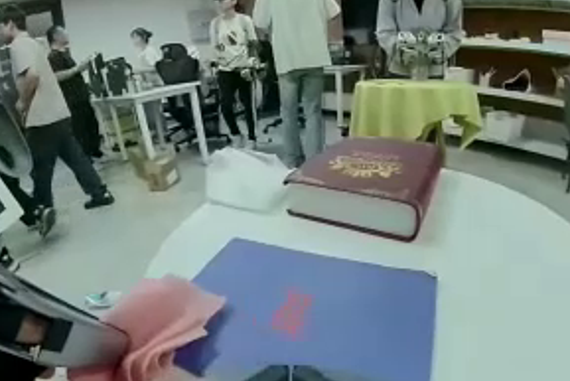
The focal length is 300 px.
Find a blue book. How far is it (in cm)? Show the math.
Position in the image: (318, 308)
Edges: (225, 306), (434, 321)
Apparent span = √((434 - 225)² + (321 - 306)²) = 210 px
True span ≈ 16.6 cm
Depth = focal length × true span / apparent span = 300 × 16.6 / 210 = 23.7 cm
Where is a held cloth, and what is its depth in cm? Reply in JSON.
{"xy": [150, 326], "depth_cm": 19.8}
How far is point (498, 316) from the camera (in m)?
0.206
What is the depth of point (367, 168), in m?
0.364
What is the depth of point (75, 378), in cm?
15.0
